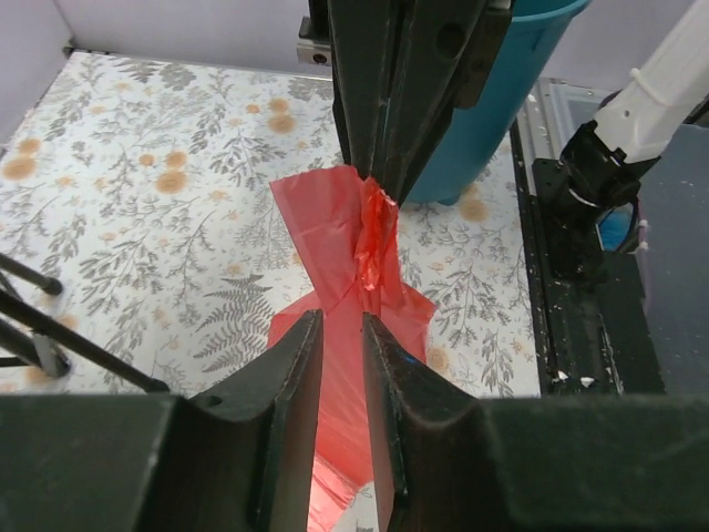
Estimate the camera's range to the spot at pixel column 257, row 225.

21.6 inches

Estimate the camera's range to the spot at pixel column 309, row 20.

6.9 inches

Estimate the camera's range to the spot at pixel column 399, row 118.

5.3 inches

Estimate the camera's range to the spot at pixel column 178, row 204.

21.9 inches

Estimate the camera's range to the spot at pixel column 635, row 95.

16.4 inches

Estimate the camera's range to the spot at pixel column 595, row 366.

19.1 inches

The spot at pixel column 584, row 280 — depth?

21.0 inches

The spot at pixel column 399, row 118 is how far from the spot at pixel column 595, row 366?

18.3 inches

